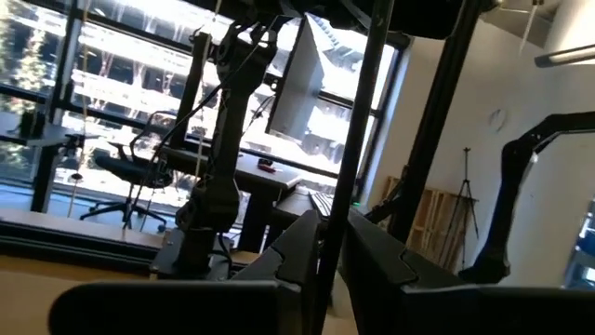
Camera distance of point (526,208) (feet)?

9.3 feet

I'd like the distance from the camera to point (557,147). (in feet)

9.0 feet

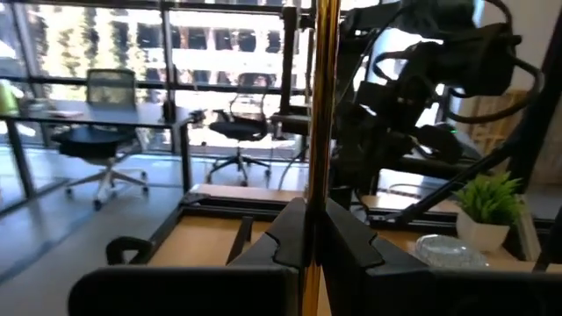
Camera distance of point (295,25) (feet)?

3.3 feet

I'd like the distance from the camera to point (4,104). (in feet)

5.8 feet

